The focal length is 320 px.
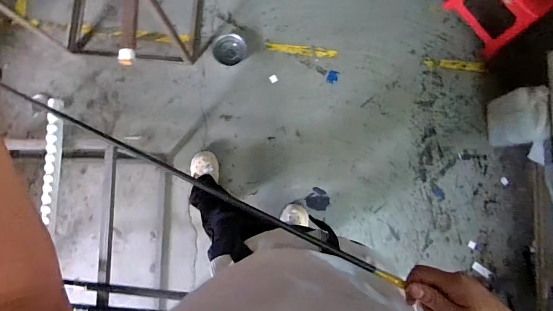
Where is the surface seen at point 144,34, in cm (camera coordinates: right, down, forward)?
(-55.2, -50.7, 135.3)

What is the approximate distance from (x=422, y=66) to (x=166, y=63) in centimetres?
107.7

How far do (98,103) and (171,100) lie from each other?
0.959 ft

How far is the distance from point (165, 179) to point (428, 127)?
1.093m

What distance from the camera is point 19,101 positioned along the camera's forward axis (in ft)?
4.223

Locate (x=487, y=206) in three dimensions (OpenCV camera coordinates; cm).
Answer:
(83.4, 20.2, 127.7)

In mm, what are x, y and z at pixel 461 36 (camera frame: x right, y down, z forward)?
(757, -486, 1325)

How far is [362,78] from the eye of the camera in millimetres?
1365

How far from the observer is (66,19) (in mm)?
1403

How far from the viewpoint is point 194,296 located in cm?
37.1

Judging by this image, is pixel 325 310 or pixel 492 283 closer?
pixel 325 310

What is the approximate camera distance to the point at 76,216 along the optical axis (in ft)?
4.278

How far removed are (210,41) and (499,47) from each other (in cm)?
115.6

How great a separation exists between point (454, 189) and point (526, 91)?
1.413ft

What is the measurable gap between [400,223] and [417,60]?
0.680m

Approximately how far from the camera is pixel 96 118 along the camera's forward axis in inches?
52.76

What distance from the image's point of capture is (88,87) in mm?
1360

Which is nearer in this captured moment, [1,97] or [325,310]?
[325,310]

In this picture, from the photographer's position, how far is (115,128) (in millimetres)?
1344

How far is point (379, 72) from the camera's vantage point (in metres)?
1.370
